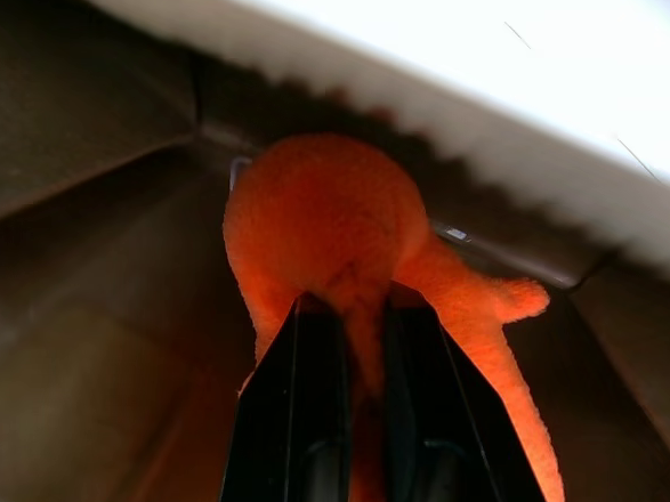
How far away does the orange plush toy seen at (x=325, y=219) sit from the point where this was shot?
1) 0.031m
2) 0.092m
3) 0.159m
4) 0.053m
2
Checking: how far is the point at (x=237, y=270) from my camera right now?
1) 0.179m
2) 0.059m
3) 0.103m
4) 0.034m
3
Distance of the point at (x=329, y=229) from camera < 0.042m?
1) No
2) Yes
1
Camera distance of the point at (x=379, y=209)?
1) 0.068m
2) 0.048m
3) 0.034m
4) 0.097m
4
